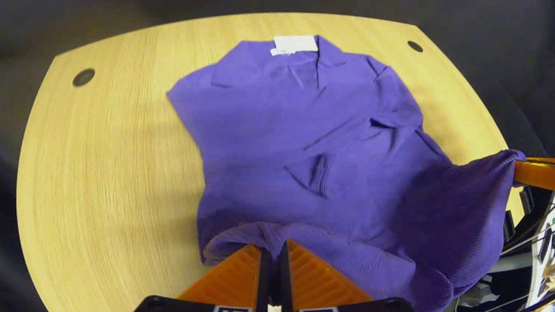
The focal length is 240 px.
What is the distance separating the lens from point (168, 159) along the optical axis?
0.329 metres

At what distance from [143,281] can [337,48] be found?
0.628 metres

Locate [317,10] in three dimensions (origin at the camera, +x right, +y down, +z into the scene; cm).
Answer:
(11.2, -45.4, 53.6)

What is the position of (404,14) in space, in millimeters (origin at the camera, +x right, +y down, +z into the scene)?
(423, -525, 566)

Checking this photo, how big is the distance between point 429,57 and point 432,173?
481 mm

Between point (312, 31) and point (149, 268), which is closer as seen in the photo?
point (149, 268)

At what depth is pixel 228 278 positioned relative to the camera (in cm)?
9.9

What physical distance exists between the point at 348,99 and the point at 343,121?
65mm

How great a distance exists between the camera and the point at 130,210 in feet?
0.934

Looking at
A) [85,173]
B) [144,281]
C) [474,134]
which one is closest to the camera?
[144,281]

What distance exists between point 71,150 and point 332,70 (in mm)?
535

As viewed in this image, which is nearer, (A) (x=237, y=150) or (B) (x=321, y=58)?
(A) (x=237, y=150)

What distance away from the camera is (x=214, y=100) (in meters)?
0.384

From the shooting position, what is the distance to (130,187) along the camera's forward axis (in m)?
0.299

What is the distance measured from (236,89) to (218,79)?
4.2 centimetres

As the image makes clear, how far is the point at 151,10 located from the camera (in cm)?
38.8

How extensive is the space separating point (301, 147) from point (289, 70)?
0.197m

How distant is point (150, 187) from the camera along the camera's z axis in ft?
1.003

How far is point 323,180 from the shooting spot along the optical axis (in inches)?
13.07

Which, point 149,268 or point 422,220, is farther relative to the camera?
point 422,220

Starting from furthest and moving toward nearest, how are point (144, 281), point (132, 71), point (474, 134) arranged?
point (474, 134), point (132, 71), point (144, 281)

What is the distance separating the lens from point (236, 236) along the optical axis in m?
0.150

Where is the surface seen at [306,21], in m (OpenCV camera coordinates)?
(0.078, -0.405, 0.538)
